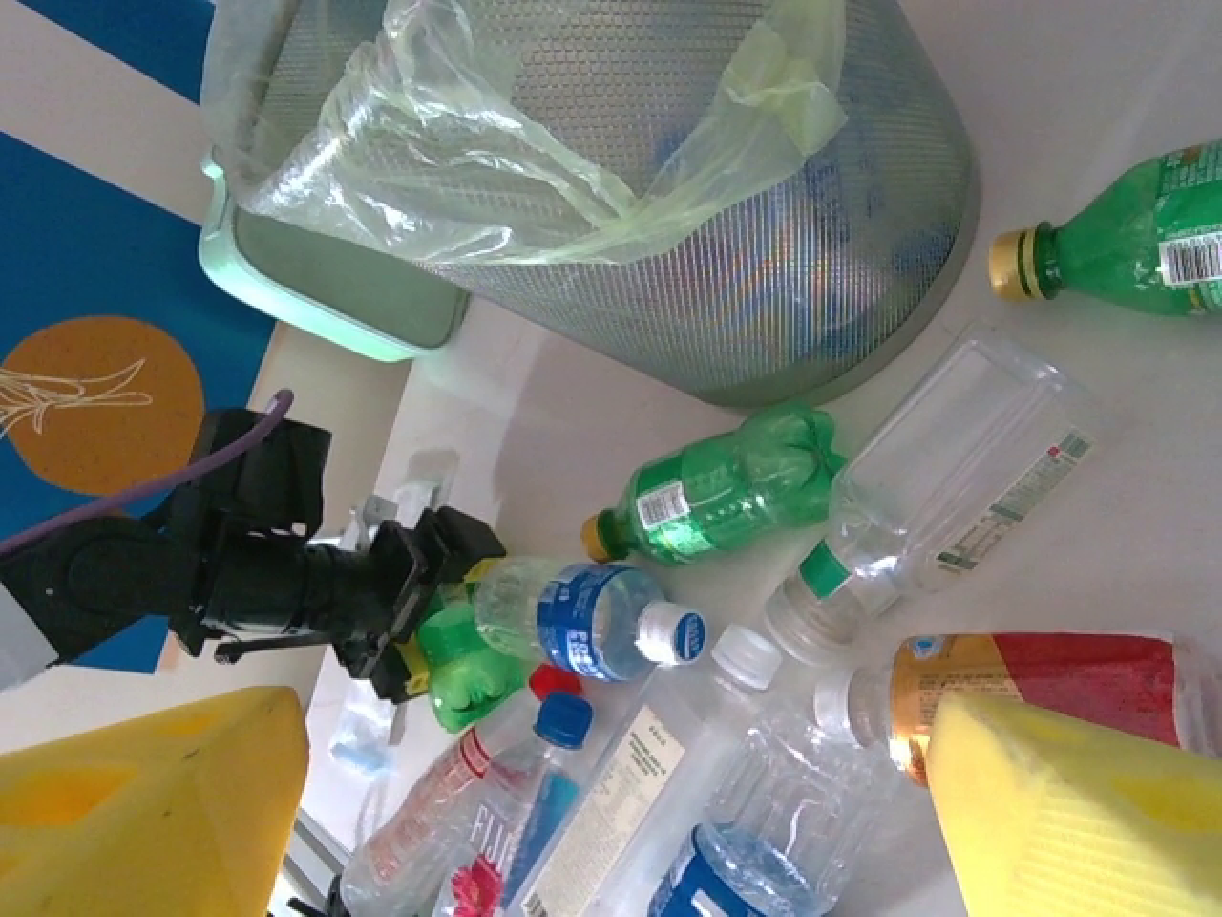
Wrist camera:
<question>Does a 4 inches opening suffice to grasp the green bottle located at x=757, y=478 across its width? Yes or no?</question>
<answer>yes</answer>
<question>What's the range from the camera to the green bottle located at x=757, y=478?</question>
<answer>36.1 centimeters</answer>
